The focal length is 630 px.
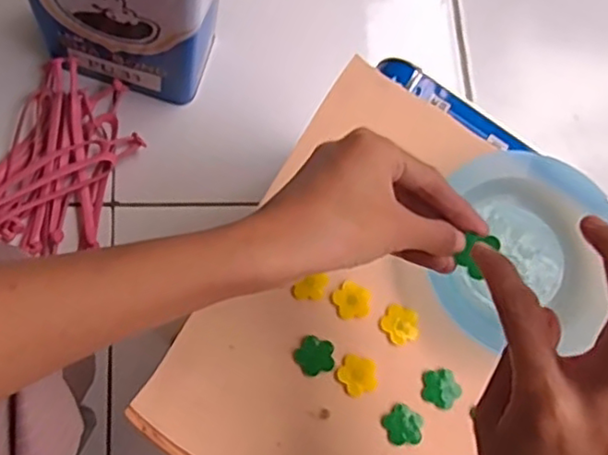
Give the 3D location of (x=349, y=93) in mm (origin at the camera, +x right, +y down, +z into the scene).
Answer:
(30, -93, 438)

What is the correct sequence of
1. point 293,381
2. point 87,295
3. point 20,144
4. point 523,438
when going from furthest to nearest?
point 20,144 → point 293,381 → point 523,438 → point 87,295

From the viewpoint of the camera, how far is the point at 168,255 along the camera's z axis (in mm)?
248

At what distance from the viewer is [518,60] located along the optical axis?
0.77m

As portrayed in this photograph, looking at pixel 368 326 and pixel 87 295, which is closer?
pixel 87 295

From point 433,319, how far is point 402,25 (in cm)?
41.5

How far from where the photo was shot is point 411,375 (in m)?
0.41

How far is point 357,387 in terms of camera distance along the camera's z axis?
1.292 ft

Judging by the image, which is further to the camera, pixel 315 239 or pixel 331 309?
pixel 331 309

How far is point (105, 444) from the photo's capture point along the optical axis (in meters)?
0.58

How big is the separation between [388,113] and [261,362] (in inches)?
7.47

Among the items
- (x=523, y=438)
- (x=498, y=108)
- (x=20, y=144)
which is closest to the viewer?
(x=523, y=438)

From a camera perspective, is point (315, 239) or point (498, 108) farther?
point (498, 108)

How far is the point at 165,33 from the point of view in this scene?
522 mm

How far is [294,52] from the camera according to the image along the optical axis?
69.2 centimetres

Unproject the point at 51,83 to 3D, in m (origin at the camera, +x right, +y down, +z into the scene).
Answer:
(-0.261, -0.149, 0.610)

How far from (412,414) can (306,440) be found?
0.07 m

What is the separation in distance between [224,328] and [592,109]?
1.832ft

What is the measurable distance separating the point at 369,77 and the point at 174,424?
0.26 m

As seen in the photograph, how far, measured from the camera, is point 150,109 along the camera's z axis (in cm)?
64.2

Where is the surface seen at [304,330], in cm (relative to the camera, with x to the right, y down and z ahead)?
(-0.2, 6.3, 39.7)

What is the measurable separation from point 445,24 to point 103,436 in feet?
1.87

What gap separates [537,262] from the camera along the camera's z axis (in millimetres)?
436
